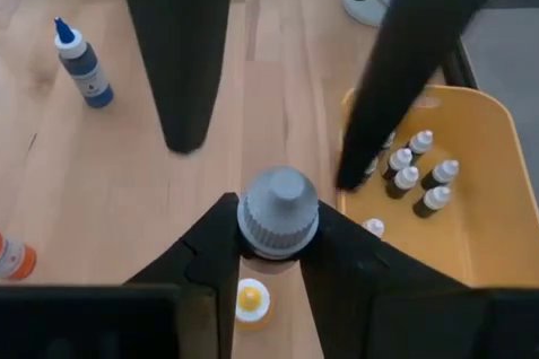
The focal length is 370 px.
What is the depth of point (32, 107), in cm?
43.9
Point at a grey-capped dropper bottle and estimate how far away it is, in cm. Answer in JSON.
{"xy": [280, 215], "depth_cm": 7.2}
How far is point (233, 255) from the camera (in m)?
0.080
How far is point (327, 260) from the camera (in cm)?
7.6
